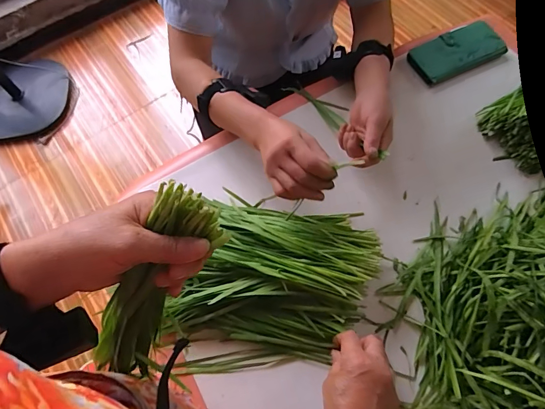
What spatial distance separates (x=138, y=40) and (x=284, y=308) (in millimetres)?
1631

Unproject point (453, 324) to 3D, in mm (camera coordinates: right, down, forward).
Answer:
(228, 151, 474)

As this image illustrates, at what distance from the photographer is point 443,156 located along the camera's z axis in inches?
23.79

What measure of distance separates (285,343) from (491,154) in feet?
1.442

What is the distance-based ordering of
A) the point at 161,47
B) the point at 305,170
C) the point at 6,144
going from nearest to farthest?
the point at 305,170, the point at 6,144, the point at 161,47

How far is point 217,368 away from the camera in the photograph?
0.488 m

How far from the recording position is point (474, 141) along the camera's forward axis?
0.616 m

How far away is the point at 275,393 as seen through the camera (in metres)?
0.468

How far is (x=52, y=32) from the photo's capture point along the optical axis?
5.493 feet

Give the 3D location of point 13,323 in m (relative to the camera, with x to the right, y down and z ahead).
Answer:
(-0.190, 0.087, 0.277)

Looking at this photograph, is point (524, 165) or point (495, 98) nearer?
point (524, 165)

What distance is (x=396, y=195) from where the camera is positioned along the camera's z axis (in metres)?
0.578

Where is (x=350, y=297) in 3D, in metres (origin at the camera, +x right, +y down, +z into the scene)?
(0.096, 0.114, 0.463)

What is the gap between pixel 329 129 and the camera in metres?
0.607

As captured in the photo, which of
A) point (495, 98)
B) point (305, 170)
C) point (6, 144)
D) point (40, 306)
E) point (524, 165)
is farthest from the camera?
point (6, 144)

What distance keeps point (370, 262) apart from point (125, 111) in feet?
4.717

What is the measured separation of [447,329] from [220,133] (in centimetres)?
44.8

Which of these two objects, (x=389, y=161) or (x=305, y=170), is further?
(x=389, y=161)

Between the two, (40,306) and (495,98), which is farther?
(495,98)

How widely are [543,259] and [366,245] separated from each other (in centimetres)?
20.3

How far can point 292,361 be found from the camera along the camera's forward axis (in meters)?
0.484

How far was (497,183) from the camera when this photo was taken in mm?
581

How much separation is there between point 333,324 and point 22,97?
1.640 metres
